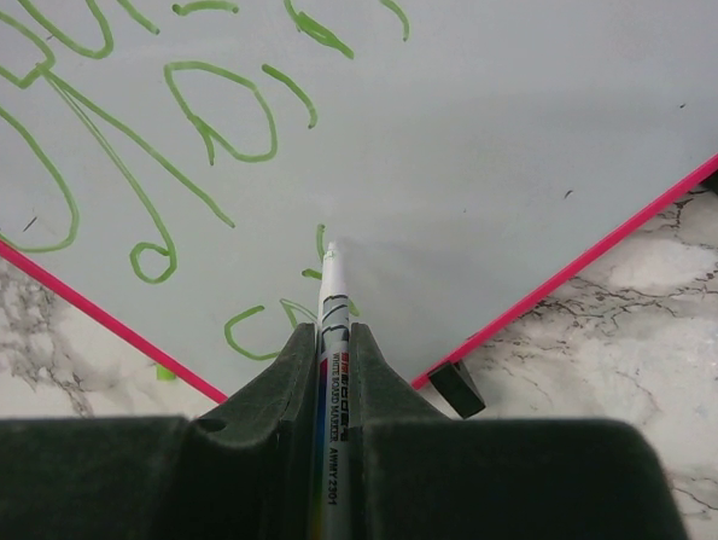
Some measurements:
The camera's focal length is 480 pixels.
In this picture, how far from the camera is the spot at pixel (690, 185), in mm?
198
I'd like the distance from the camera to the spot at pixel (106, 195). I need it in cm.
18.4
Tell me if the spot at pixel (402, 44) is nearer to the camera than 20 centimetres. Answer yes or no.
yes
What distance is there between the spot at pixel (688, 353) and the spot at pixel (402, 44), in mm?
178
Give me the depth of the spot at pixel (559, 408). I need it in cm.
22.5
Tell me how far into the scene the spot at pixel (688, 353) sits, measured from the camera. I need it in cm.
20.5
